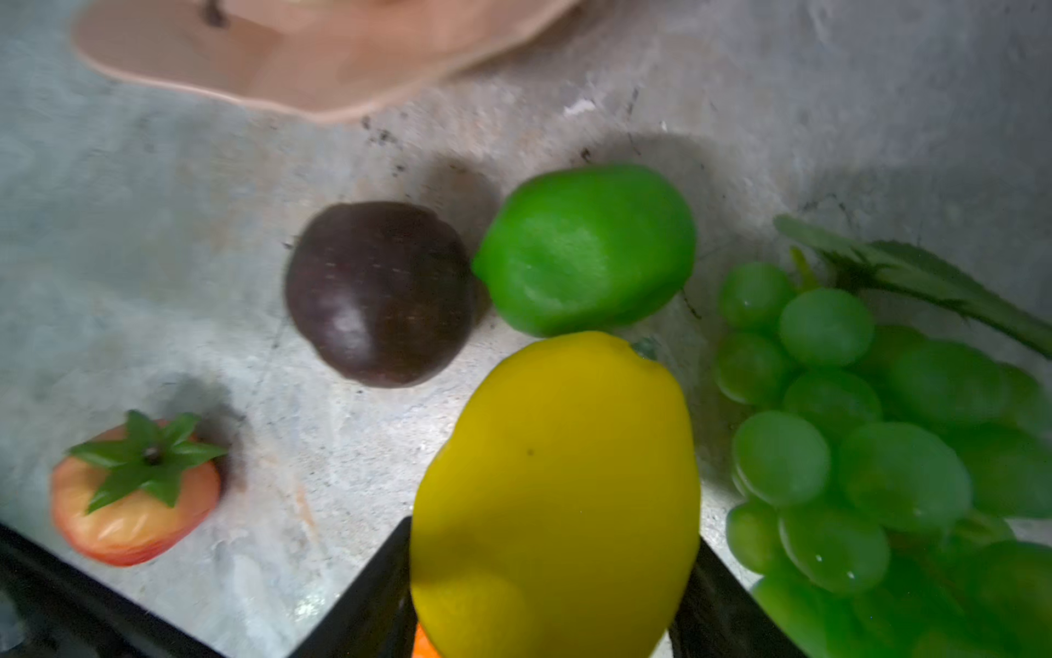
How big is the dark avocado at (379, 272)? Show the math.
Physical size ~ 5.2 cm
Endpoints: (379, 202), (379, 386)
Size in pixels = 386 - 202 = 184 px
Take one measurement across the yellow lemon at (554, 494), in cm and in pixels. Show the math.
Physical size ~ 5.7 cm
Endpoints: (417, 494), (700, 494)
Size in pixels = 700 - 417 = 283 px
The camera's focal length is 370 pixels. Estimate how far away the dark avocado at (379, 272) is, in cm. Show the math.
Depth = focal length * physical size / size in pixels = 370 * 5.2 / 184 = 10.5 cm
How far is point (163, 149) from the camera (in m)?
0.196
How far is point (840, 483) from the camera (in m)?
0.073
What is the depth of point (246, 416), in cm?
19.1
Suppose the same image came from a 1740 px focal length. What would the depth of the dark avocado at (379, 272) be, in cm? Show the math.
Depth = focal length * physical size / size in pixels = 1740 * 5.2 / 184 = 49.2 cm
